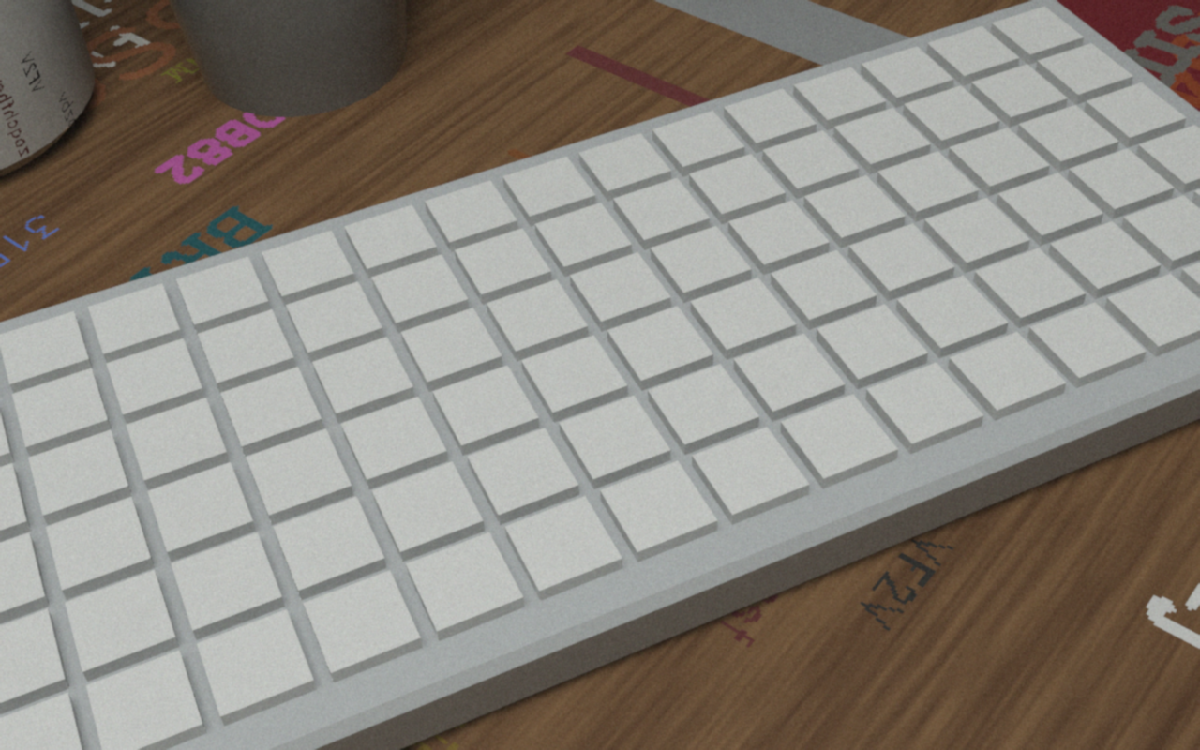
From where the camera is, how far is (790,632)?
0.904ft

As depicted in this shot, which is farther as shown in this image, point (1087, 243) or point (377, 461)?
point (1087, 243)

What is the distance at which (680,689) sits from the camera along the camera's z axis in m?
0.268

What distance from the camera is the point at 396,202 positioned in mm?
346

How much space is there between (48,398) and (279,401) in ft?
0.154

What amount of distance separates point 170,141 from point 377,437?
140 millimetres

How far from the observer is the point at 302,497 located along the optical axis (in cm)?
28.1

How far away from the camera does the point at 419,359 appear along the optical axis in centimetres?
30.5

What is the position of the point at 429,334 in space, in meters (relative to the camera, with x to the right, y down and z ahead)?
(-0.035, -0.008, 0.310)

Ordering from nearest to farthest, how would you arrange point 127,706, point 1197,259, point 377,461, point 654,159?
point 127,706 → point 377,461 → point 1197,259 → point 654,159

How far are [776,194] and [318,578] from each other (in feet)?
0.447

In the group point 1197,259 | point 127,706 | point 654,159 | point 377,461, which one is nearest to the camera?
point 127,706

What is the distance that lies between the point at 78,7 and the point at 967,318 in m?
0.277

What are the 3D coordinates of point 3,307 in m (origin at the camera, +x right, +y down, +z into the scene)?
(-0.137, -0.016, 0.347)

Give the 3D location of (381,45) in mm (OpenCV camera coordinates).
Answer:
(-57, -85, 392)

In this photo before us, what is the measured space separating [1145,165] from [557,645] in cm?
17.7

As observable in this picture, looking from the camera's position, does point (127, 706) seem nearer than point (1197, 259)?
Yes

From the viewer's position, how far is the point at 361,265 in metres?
0.331

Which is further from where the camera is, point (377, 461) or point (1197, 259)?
point (1197, 259)

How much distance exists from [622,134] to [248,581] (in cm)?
14.8

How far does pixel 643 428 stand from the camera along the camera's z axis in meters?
0.289

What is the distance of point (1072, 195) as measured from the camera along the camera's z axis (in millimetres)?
332

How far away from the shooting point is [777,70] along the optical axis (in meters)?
0.400
